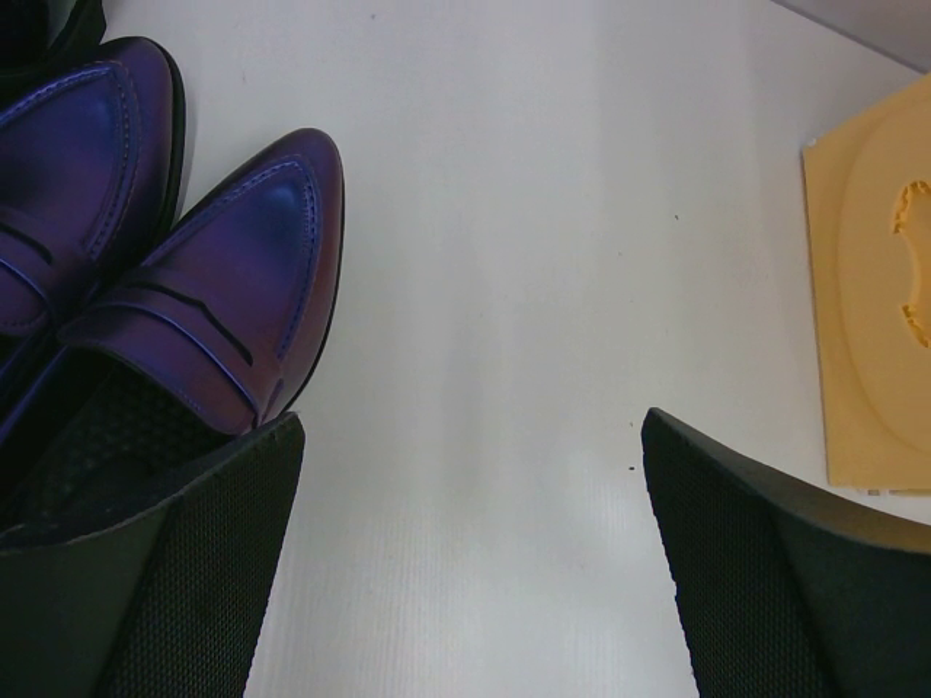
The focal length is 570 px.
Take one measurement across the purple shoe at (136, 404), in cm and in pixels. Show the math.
Real size ≈ 20.8 cm
Endpoints: (24, 508), (342, 214)
Size in pixels = √((342 − 24)² + (508 − 214)²) = 433 px
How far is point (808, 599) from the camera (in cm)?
7.3
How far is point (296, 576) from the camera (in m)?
0.315
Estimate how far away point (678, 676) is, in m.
0.398
